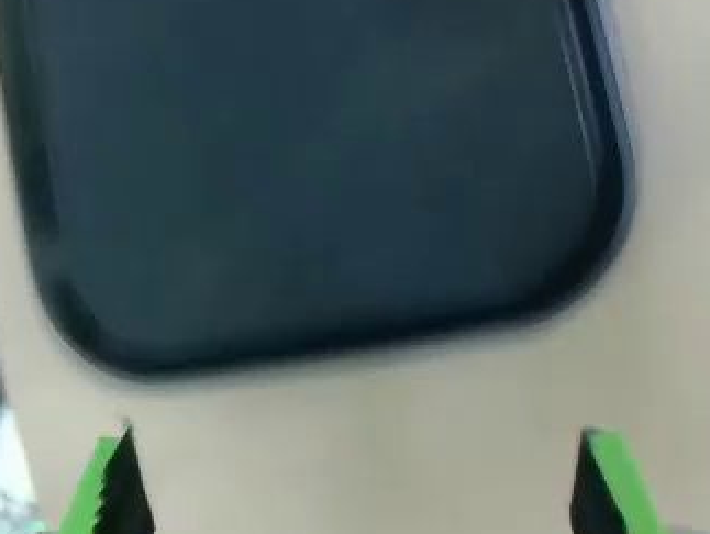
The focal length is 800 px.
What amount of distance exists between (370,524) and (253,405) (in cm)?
7.1

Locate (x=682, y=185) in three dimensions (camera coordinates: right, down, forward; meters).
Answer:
(0.122, -0.030, 0.279)

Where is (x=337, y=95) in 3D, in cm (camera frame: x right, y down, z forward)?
(-0.7, -6.7, 30.8)

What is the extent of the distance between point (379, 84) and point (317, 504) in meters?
0.178

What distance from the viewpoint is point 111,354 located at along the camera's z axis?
0.348m

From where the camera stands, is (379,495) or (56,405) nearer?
(379,495)

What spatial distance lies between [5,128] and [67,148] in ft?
0.108

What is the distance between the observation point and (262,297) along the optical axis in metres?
0.328

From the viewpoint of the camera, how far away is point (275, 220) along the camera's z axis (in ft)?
1.058

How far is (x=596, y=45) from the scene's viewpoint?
27.4 cm

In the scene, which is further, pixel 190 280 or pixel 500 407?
pixel 190 280

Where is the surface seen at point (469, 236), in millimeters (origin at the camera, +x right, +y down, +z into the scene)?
(43, -12, 300)

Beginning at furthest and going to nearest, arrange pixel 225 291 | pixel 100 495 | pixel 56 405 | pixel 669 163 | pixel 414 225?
pixel 56 405, pixel 225 291, pixel 414 225, pixel 669 163, pixel 100 495

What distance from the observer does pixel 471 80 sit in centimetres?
29.3

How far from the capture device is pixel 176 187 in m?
0.334

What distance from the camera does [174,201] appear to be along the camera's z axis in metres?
0.335

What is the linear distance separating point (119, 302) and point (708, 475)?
0.262 meters

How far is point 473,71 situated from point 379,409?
140 mm

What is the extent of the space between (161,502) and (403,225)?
174 millimetres

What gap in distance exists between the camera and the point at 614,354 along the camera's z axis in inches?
11.55

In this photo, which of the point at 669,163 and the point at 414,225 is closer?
the point at 669,163

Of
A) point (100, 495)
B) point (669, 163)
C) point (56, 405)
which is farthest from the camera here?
point (56, 405)

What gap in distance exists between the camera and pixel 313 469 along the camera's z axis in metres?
0.333
